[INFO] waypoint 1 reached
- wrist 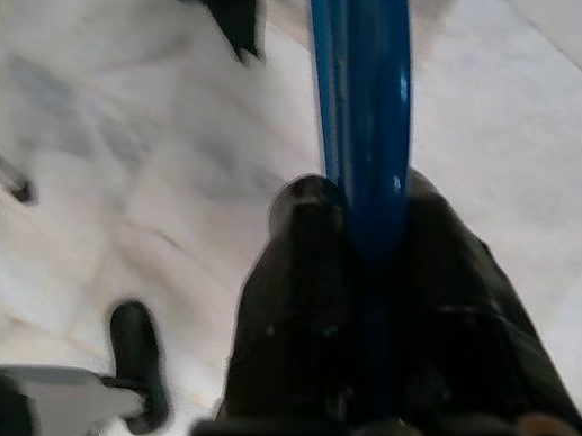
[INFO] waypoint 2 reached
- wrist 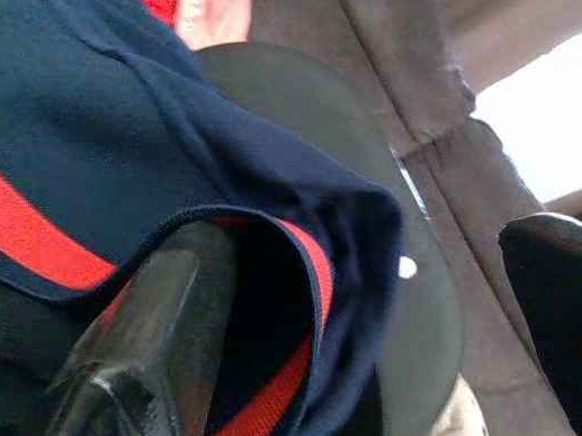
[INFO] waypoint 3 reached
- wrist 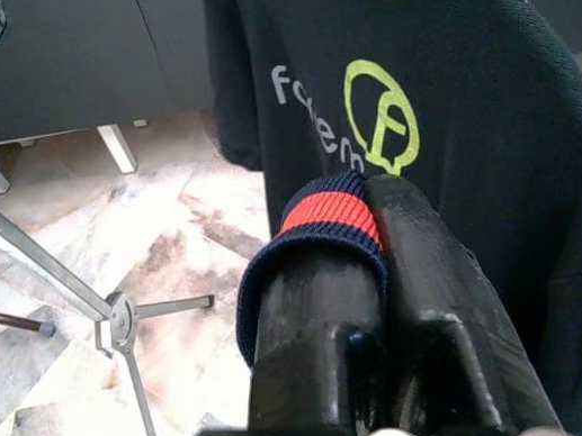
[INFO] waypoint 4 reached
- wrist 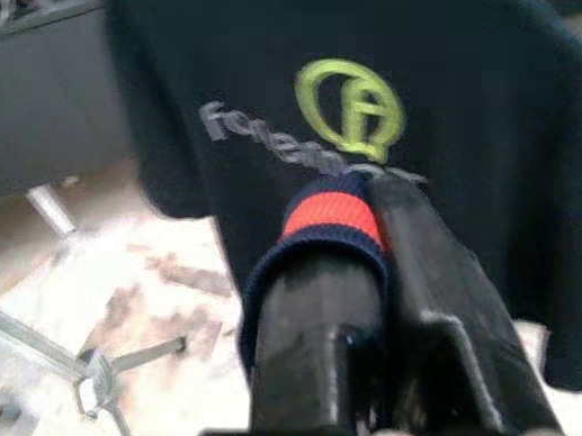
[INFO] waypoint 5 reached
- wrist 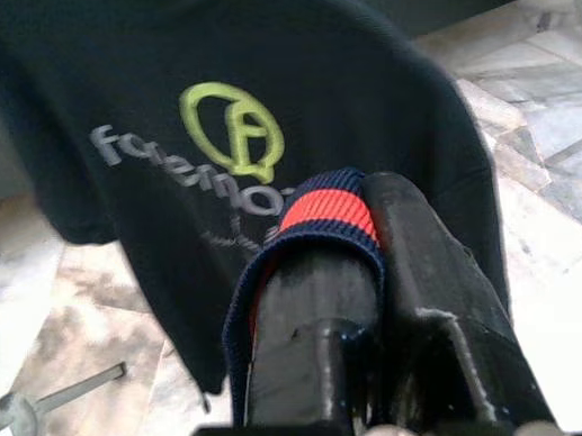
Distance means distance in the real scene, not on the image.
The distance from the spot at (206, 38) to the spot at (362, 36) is 9.2 cm.
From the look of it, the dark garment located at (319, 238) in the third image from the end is 6.3 cm from the camera.
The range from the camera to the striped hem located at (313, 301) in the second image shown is 8.5 cm.
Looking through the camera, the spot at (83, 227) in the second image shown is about 11.1 cm away.
